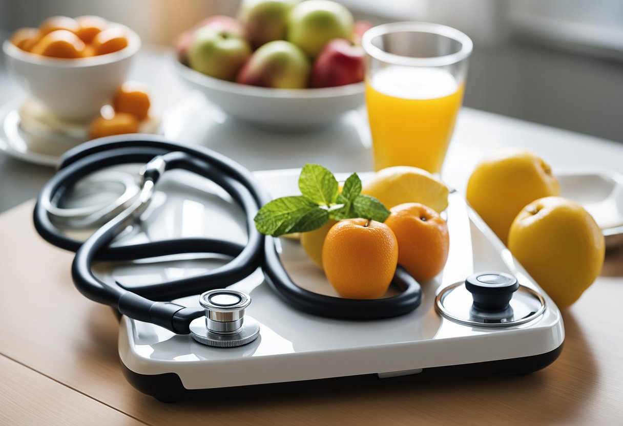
To grasp the glass of orange juice near (414, 91), the gripper must open about 8 cm.
